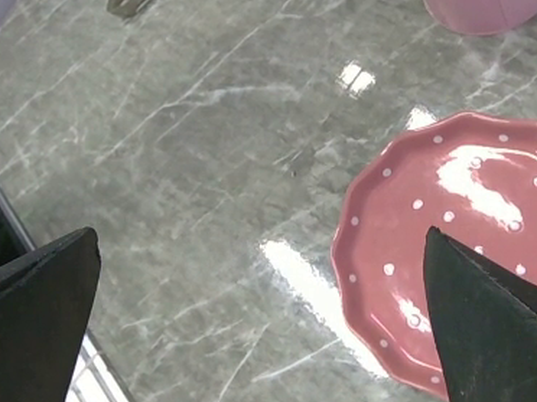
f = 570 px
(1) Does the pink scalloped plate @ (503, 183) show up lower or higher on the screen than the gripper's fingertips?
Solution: higher
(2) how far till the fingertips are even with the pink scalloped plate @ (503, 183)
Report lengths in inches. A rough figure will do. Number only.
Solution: 6
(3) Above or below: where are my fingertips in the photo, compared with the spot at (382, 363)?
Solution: above
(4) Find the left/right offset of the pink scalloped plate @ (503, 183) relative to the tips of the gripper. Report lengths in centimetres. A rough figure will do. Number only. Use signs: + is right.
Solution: 16
